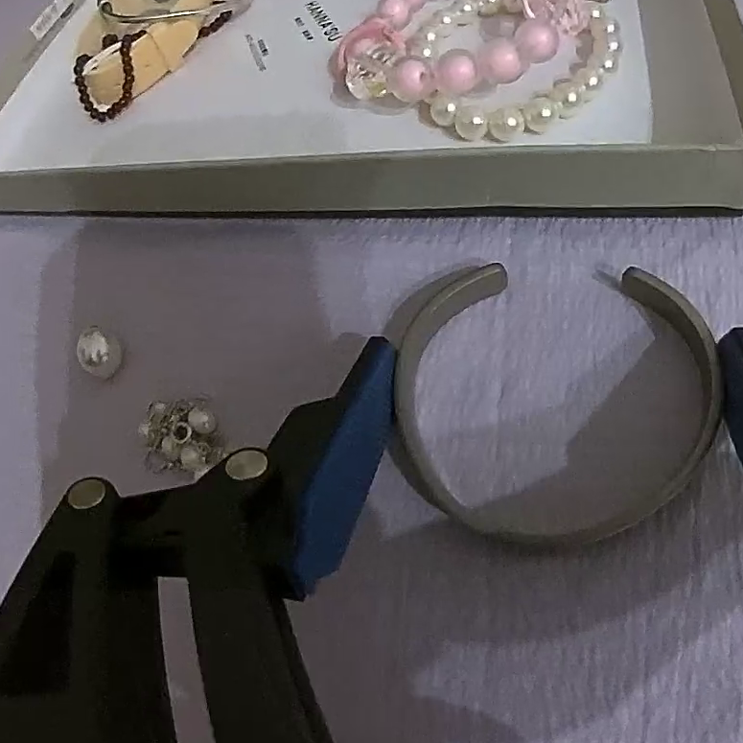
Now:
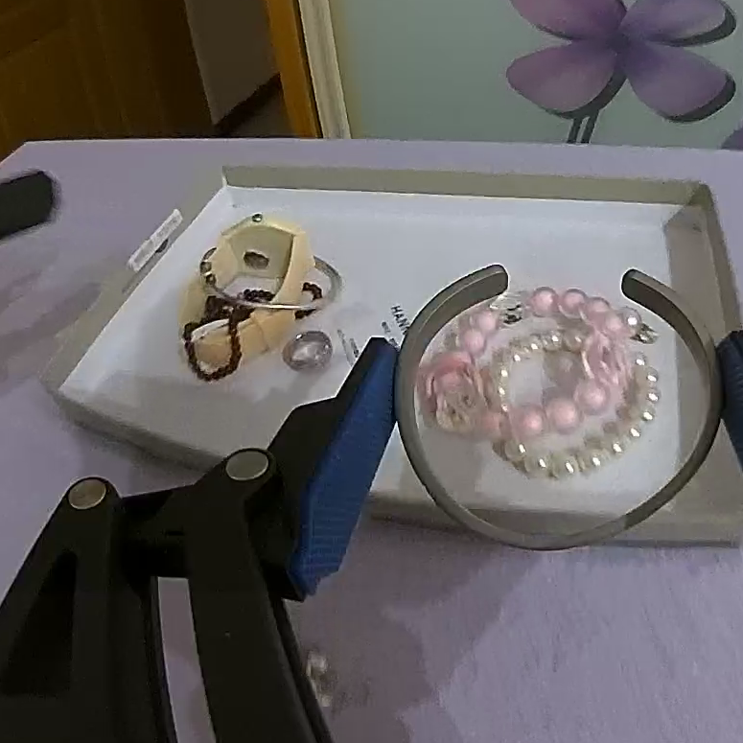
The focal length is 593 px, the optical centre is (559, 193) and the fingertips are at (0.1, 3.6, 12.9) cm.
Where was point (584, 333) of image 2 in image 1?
out of view
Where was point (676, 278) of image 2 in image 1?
out of view
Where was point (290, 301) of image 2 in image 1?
[190, 9]
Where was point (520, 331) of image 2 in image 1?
out of view
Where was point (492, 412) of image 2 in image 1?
[411, 64]
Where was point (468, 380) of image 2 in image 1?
[386, 43]
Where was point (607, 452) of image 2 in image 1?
[559, 103]
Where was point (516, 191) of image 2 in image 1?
out of view
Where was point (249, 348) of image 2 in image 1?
[147, 72]
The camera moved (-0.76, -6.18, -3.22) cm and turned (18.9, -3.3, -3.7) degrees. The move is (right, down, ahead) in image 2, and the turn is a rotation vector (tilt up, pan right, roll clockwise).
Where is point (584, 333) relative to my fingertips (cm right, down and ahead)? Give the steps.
Same point in image 1: out of view, so can't triangulate
Depth ≈ 23.7 cm
Right of the camera = (x - centre x) · depth / focal length = (584 - 559) · 23.7 / 593 = 1.0 cm
Down from the camera = (y - centre y) · depth / focal length = (333 - 193) · 23.7 / 593 = 5.6 cm
From the fingertips = (right, down, depth) - fingertips = (1.0, 5.6, 23.7) - (0.1, 3.6, 12.9) = (0.9, 2.0, 10.8) cm
Between the fingers? no
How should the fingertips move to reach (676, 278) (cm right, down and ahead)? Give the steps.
Same point in image 1: out of view, so can't triangulate
Depth ≈ 28.0 cm
Right of the camera = (x - centre x) · depth / focal length = (676 - 559) · 28.0 / 593 = 5.5 cm
Down from the camera = (y - centre y) · depth / focal length = (278 - 193) · 28.0 / 593 = 4.0 cm
From the fingertips = (right, down, depth) - fingertips = (5.5, 4.0, 28.0) - (0.1, 3.6, 12.9) = (5.4, 0.4, 15.1) cm
Between the fingers? no
